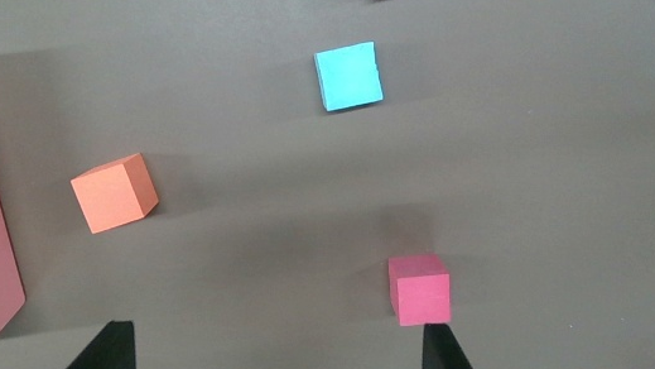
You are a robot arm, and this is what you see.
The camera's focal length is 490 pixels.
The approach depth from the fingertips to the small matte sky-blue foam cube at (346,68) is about 34.6 centimeters.
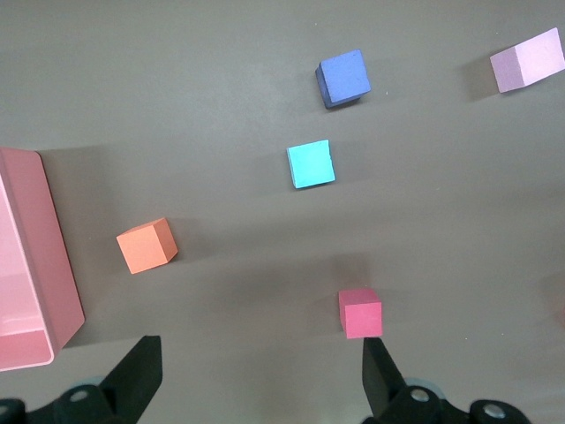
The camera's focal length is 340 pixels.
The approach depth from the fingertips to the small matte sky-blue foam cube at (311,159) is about 34.6 centimeters.
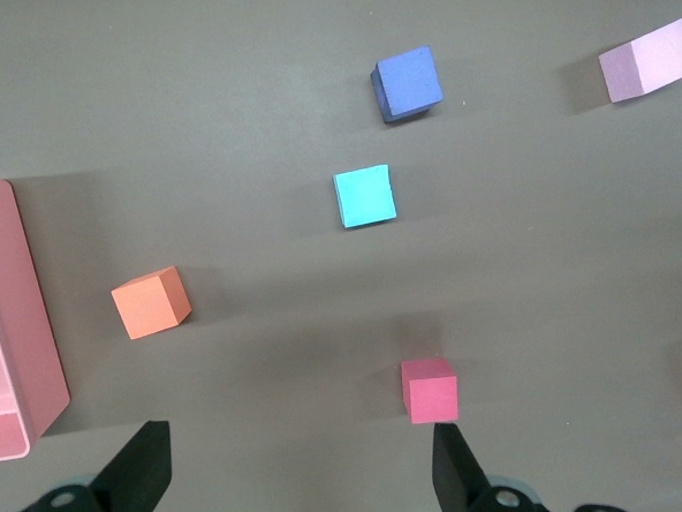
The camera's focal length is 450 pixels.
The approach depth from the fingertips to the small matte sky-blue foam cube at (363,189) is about 34.6 centimeters.
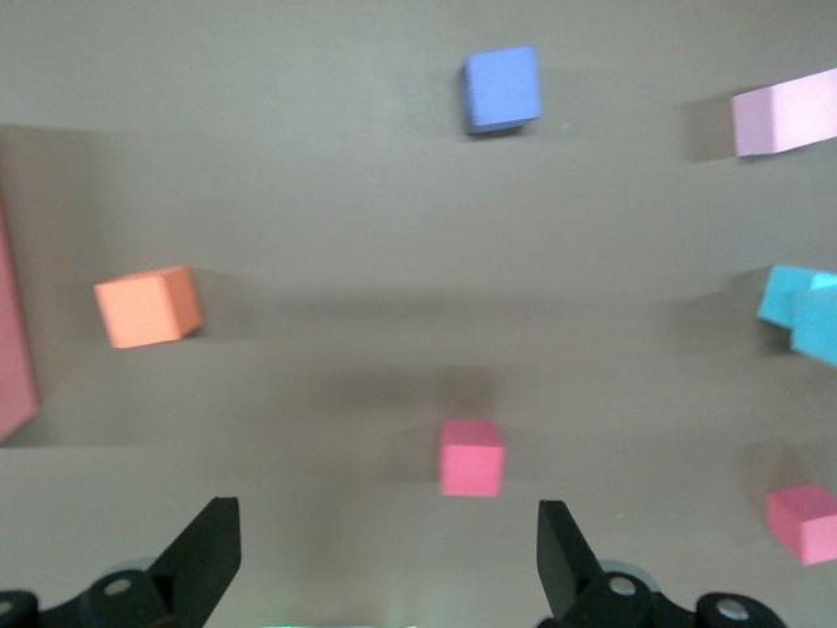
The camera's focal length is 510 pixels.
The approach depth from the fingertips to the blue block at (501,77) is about 29.1 centimeters.
